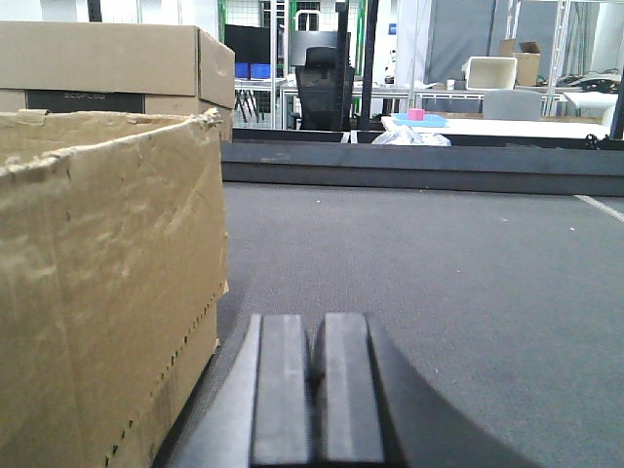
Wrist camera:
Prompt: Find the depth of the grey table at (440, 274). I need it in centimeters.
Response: 57.9 centimeters, roughly.

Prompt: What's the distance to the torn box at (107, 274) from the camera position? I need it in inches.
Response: The torn box at (107, 274) sits about 8.1 inches away.

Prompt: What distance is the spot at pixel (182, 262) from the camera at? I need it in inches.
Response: 12.1 inches.

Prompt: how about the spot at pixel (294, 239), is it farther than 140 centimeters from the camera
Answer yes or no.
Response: No

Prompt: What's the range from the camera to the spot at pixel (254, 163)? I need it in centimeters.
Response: The spot at pixel (254, 163) sits about 99.3 centimeters away.

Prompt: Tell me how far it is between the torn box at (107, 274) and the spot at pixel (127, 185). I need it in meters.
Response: I'd say 0.045 meters.

